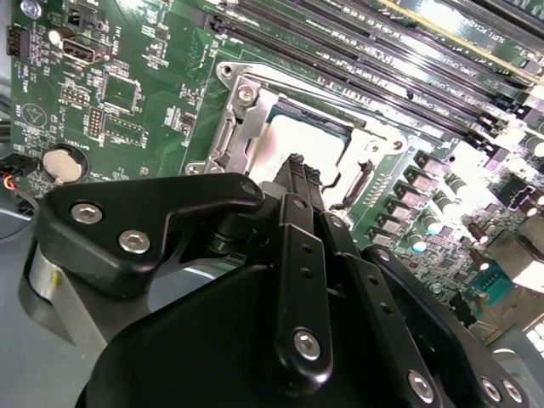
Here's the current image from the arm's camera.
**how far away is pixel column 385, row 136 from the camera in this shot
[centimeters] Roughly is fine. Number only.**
17

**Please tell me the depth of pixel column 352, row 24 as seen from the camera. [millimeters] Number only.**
144

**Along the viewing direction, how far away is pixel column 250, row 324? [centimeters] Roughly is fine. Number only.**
7

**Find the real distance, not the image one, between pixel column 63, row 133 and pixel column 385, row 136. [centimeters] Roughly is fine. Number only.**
17

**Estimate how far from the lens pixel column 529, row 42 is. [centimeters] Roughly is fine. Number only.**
15

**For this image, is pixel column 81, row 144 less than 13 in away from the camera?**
yes

